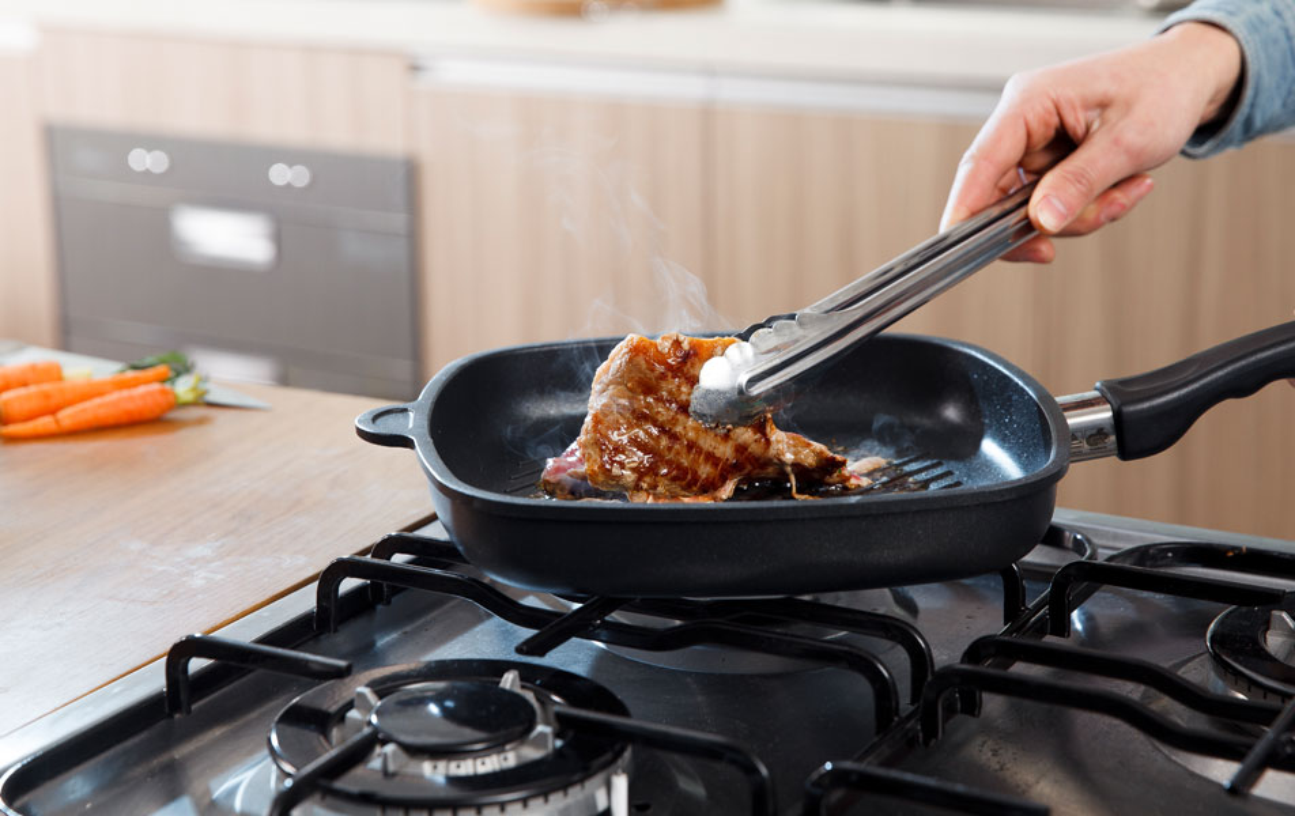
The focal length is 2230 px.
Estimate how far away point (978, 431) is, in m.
1.125
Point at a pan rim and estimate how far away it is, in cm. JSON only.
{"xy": [748, 506], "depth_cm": 89.2}
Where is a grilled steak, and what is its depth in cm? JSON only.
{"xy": [671, 438], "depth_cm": 108.9}
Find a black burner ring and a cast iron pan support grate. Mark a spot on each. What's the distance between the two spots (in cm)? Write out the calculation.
Black burner ring: pixel (453, 717), depth ≈ 84.5 cm
Cast iron pan support grate: pixel (717, 609), depth ≈ 94.5 cm
Offset across the image ≈ 10.8 cm
Depth offset = 94.5 - 84.5 = 10.0 cm
Distance = √(offset across the image² + depth offset²) = √(10.8² + 10.0²) = 14.7 cm
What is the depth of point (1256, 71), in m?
1.315
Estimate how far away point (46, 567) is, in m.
1.082
